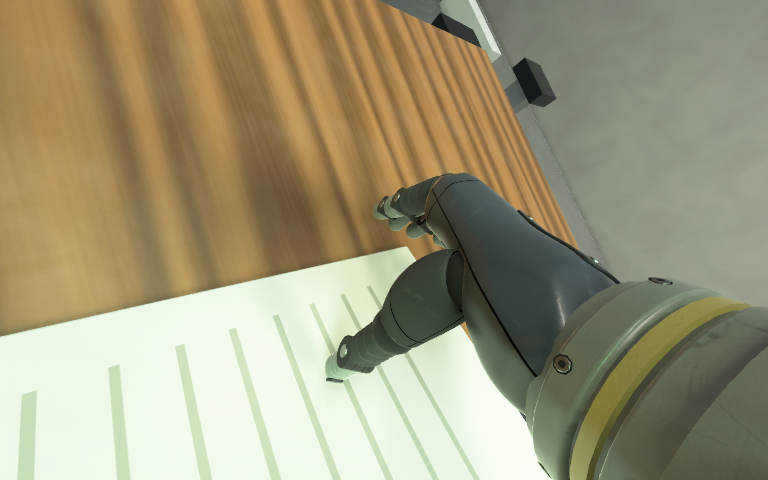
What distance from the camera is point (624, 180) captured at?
2883 millimetres

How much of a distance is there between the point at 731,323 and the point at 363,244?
23.3 centimetres

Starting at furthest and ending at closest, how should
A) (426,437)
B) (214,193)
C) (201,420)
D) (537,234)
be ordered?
(214,193), (426,437), (201,420), (537,234)

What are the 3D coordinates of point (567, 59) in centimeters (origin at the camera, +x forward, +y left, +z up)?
(300.8, -201.2, 198.0)

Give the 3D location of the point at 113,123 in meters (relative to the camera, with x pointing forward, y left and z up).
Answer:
(0.179, 0.177, 0.076)

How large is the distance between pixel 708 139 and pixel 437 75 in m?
3.441

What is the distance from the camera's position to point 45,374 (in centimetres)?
12.4

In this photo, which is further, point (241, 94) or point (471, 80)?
point (471, 80)

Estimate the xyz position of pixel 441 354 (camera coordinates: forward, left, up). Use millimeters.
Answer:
(224, -47, -94)

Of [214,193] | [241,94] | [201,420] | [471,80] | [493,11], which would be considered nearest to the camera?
[201,420]

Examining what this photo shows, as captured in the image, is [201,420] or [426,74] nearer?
[201,420]

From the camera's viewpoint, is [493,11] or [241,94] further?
[493,11]

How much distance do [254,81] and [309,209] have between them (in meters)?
0.130

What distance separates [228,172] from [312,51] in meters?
0.191

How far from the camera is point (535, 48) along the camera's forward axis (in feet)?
10.498

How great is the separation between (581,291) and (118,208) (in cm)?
23.6

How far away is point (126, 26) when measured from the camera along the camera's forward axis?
203mm

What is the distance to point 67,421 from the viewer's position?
0.388ft

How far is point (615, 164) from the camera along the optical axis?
2907 millimetres

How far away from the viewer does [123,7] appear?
20.6 centimetres

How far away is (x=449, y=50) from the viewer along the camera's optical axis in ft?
1.738

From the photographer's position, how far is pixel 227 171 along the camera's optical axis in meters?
0.212

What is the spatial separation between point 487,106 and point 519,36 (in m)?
3.772
